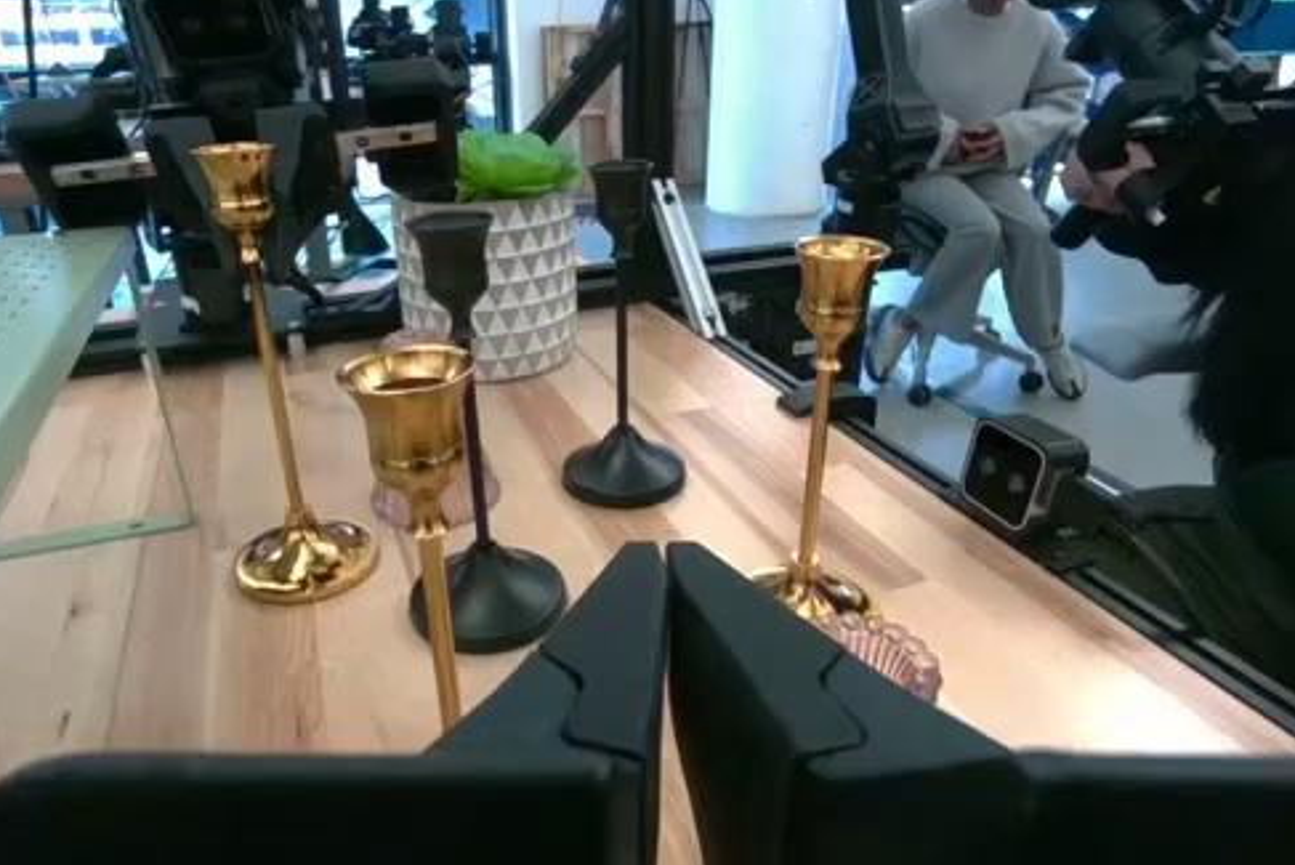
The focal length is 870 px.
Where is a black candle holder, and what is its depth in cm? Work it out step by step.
Location: (626, 472)
Edge pixels: (624, 161), (624, 507)
Size in the image = 507 − 161 = 346 px
True size ≈ 17.6 cm
Depth = focal length × true size / size in the image = 870 × 17.6 / 346 = 44.3 cm
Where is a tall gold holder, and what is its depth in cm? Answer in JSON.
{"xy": [307, 560], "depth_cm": 40.1}
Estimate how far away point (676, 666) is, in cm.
9.2
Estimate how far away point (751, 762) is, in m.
0.070
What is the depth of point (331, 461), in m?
0.520
